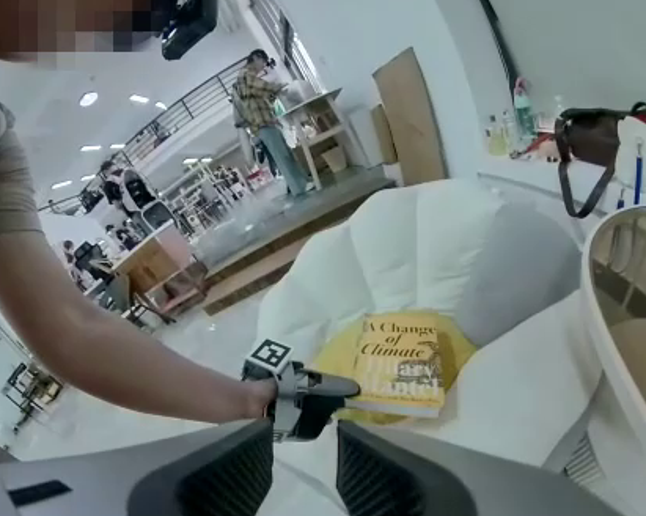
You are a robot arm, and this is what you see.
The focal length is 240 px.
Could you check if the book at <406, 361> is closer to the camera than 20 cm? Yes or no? no
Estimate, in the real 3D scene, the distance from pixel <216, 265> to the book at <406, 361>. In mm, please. 2022 mm
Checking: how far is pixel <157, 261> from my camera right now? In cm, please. 178.6 cm
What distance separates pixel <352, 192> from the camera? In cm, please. 196.3 cm
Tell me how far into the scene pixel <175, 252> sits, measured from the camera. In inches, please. 74.2 in
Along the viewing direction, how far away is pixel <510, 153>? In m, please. 0.866 m
